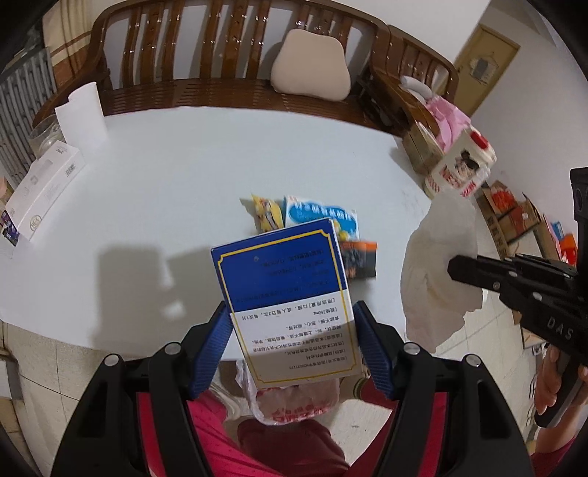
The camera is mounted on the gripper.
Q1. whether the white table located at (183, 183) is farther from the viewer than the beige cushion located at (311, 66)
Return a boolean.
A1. False

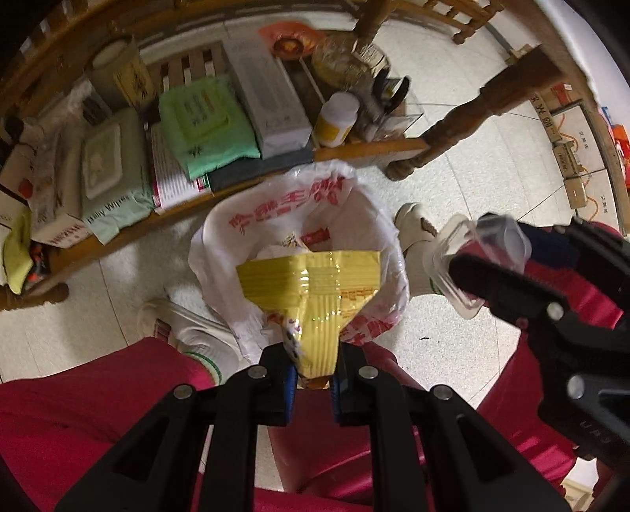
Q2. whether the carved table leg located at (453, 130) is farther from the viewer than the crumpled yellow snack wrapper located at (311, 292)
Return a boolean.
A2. True

